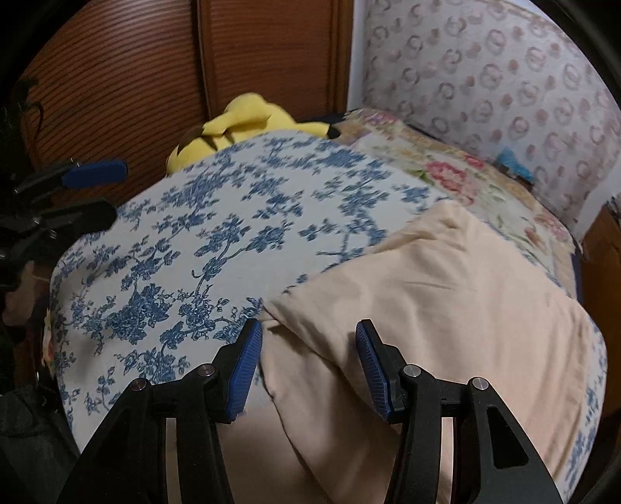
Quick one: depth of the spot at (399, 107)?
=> 62.2 in.
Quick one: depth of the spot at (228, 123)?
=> 19.9 in.
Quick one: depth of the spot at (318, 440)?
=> 4.0 in.
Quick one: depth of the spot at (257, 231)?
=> 8.6 in.
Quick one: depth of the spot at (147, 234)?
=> 8.5 in.
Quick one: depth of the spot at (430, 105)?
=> 54.7 in.
